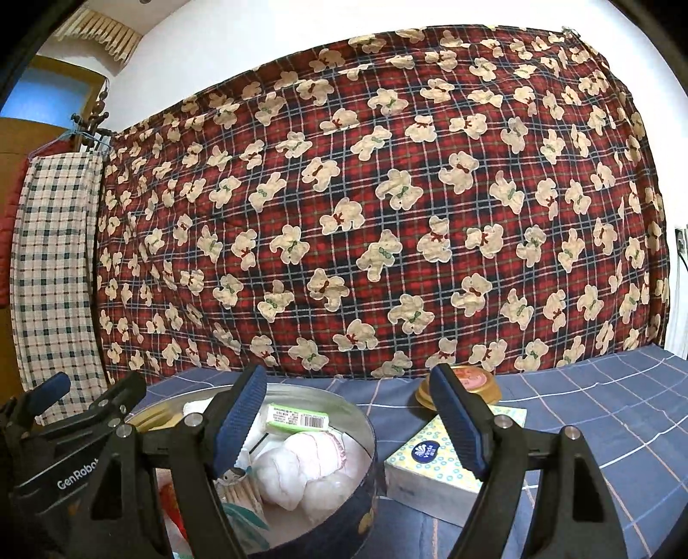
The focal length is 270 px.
depth to the spot at (x=543, y=131) (millimeters):
339
depth to the spot at (x=235, y=236) (millimeters):
474
depth to the spot at (x=462, y=253) (millimeters):
401
